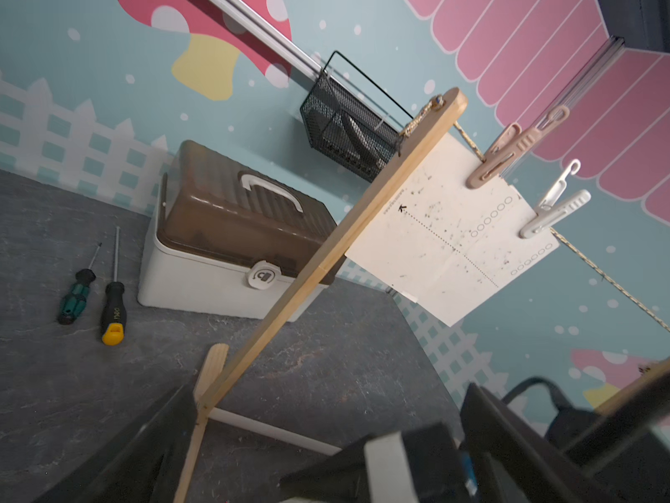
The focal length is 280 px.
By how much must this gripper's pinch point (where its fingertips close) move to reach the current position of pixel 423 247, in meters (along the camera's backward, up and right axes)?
(-0.190, 0.052, 0.092)

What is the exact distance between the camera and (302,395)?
51.6 centimetres

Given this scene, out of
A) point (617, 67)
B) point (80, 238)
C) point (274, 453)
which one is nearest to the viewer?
point (274, 453)

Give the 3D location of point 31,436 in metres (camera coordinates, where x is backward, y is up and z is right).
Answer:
(-0.277, -0.175, -0.308)

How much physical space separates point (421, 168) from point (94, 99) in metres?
0.583

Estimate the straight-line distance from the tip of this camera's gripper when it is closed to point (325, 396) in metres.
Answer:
0.496

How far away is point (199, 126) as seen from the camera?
0.561 metres

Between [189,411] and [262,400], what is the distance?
41.1 centimetres

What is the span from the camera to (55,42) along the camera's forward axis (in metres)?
0.418

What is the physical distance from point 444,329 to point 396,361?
254mm

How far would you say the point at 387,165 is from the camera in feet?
0.784

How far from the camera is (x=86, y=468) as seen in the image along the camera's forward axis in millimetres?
61

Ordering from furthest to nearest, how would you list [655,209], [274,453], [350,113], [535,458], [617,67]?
[617,67]
[655,209]
[350,113]
[274,453]
[535,458]

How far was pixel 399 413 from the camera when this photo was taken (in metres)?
0.641

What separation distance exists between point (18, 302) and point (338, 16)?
667mm

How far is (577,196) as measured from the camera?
25.4 centimetres

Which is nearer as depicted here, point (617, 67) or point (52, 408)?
point (52, 408)

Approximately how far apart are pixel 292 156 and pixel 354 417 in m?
0.550

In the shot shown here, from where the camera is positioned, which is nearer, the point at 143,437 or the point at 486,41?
the point at 143,437

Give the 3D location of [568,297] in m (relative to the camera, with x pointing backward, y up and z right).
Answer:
(-0.727, -0.108, 0.582)

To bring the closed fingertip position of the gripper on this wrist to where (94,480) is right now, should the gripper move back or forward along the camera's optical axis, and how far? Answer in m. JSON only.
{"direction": "back", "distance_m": 0.038}

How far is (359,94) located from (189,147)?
0.392 meters

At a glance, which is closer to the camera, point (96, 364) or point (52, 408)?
point (52, 408)

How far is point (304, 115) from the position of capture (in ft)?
1.839

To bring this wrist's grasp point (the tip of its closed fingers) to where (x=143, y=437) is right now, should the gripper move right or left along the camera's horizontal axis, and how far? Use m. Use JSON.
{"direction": "left", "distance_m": 0.046}

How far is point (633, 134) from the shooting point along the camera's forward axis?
710mm

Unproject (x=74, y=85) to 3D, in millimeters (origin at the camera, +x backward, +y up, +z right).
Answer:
(-456, 265, -445)
